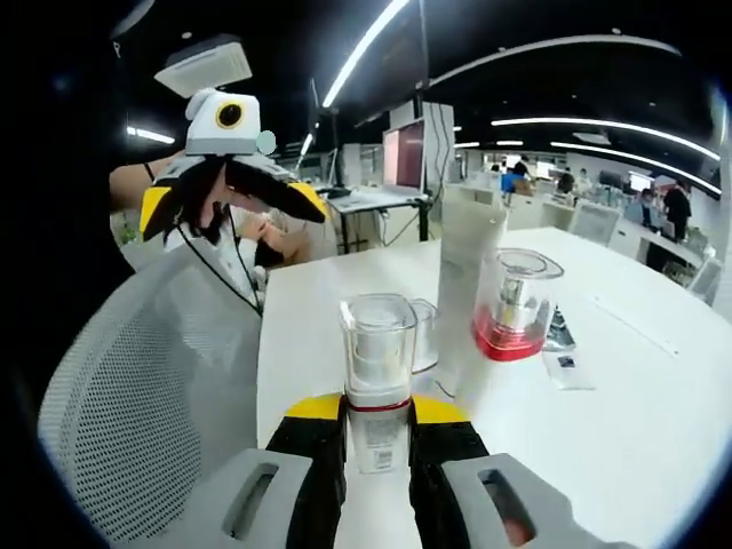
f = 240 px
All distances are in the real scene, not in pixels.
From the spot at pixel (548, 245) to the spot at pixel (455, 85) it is 4.188m.
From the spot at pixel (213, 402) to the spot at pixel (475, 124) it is 5.895m.
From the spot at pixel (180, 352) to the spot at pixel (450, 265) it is 0.305m.
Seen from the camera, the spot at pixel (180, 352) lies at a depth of 0.204m.
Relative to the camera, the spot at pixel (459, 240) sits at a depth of 0.150m.
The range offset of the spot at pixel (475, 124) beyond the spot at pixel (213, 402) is 3.982m.
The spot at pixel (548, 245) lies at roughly 0.664m from the camera.
